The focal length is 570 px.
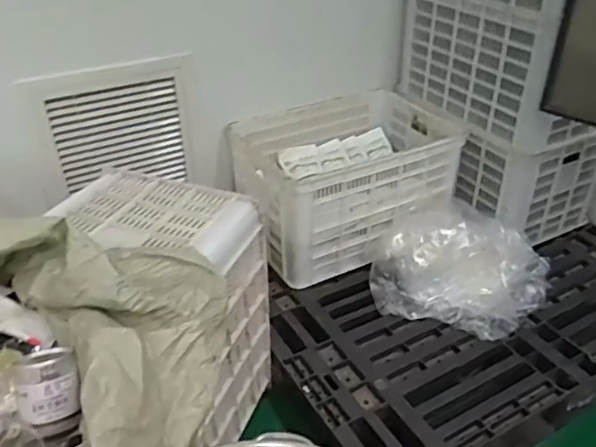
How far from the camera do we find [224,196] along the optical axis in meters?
1.132

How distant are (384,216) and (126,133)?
0.714 meters

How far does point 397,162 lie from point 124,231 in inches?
29.46

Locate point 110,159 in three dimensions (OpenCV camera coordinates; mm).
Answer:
(-486, -167, 1468)

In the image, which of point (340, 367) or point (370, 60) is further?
point (370, 60)

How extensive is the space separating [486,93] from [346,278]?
612mm

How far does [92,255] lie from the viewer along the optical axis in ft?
2.681

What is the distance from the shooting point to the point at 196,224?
1.060 metres

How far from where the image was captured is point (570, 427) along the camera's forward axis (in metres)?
1.312

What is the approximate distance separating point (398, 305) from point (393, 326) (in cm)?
5.8

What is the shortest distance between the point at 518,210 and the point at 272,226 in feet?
2.232

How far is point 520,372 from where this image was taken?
1.326 meters

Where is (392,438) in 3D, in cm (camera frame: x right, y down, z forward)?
(19.7, 45.0, 118.3)

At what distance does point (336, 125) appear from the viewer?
1.716 metres

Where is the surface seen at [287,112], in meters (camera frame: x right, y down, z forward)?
(-0.031, -0.314, 1.605)

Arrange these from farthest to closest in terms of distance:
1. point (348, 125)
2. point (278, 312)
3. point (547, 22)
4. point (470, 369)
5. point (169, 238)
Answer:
point (348, 125) > point (278, 312) > point (470, 369) > point (547, 22) > point (169, 238)

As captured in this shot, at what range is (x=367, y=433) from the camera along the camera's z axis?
1.203 m

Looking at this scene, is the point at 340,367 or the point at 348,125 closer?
the point at 340,367

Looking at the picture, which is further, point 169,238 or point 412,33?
point 412,33

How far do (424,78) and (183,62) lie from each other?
26.84 inches

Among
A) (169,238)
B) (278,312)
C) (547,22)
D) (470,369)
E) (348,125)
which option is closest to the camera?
(169,238)

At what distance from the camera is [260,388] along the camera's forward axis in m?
1.361

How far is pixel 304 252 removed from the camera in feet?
4.795
